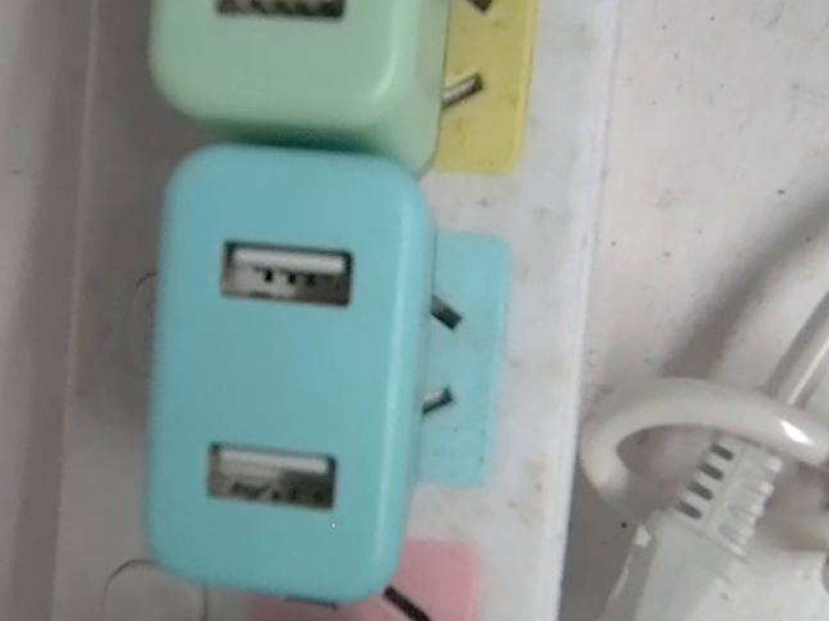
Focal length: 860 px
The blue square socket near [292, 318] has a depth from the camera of 8 centimetres.
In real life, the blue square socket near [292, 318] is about 4 centimetres long.
